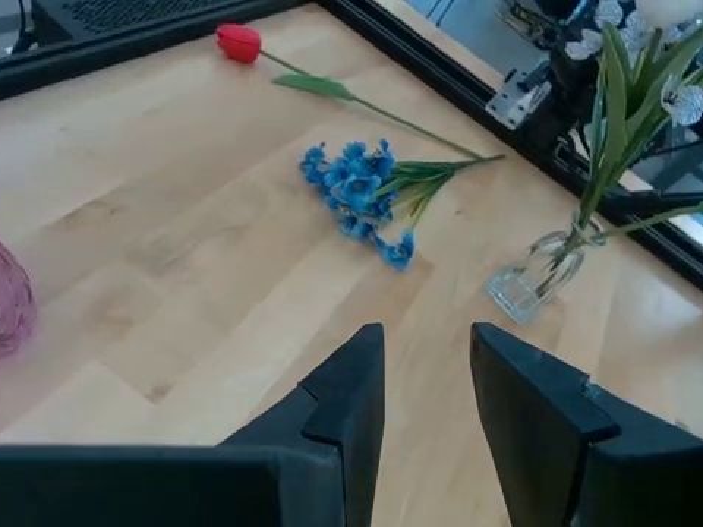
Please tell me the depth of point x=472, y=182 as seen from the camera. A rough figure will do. approximately 555mm
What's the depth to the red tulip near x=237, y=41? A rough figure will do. approximately 506mm
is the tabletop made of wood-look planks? Yes, light wood planks.
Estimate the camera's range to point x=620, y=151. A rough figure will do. approximately 309mm
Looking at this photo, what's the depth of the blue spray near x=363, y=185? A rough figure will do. approximately 421mm
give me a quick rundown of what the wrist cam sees A light wood tabletop with artificial-looking flowers lying on it and a small clear glass vase holding more stems on the right. Part of a pink, stringy-looking object shows at the left edge, and two dark gripper fingers are at the bottom. A black frame runs along the far edges of the table, with some equipment beyond it.
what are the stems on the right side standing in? They're in a small clear glass vase.
